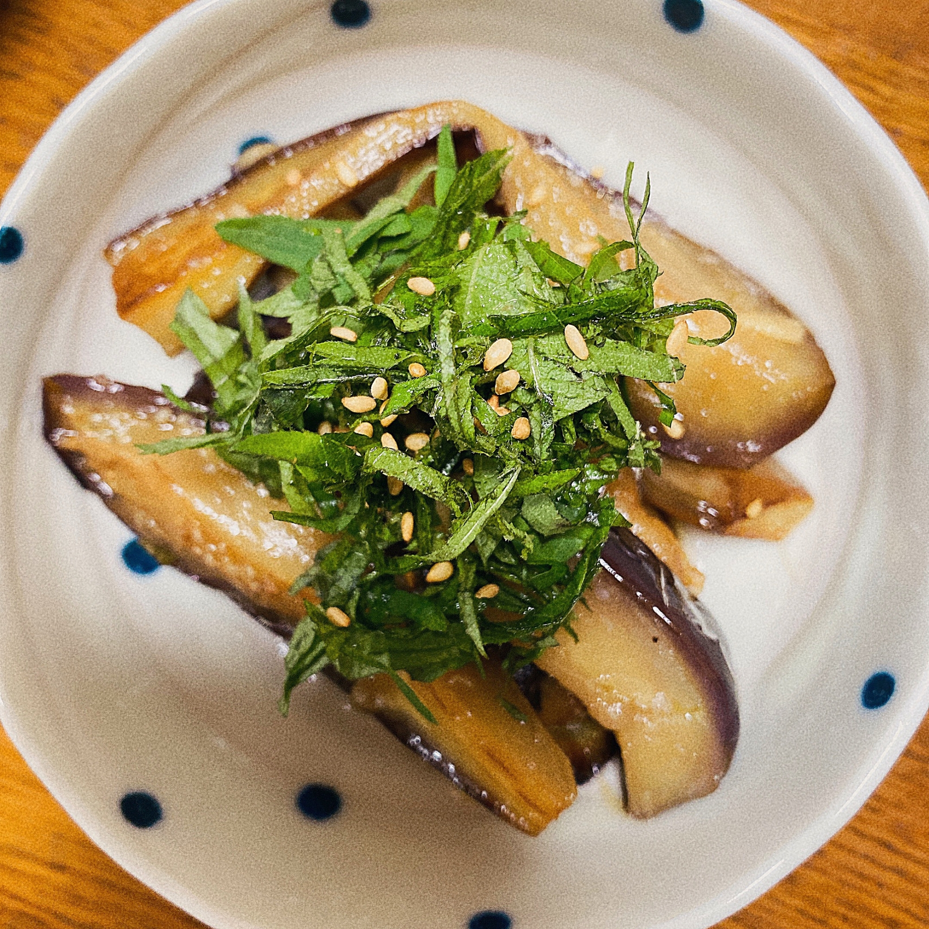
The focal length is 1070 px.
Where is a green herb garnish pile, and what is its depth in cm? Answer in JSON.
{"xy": [449, 415], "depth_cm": 12.6}
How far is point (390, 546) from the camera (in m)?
0.14
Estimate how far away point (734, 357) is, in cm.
14.7
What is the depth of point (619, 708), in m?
0.15
